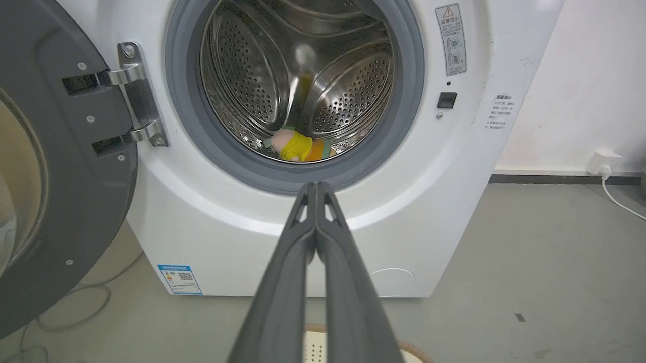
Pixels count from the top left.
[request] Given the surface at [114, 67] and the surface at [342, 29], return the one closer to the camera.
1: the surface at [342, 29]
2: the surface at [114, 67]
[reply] 2: the surface at [114, 67]
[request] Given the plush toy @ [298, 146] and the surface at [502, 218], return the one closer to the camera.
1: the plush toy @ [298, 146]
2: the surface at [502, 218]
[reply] 1: the plush toy @ [298, 146]
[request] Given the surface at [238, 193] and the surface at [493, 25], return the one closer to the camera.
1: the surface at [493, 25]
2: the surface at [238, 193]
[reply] 1: the surface at [493, 25]
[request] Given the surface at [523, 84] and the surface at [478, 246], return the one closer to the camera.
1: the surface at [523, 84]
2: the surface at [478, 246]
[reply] 1: the surface at [523, 84]
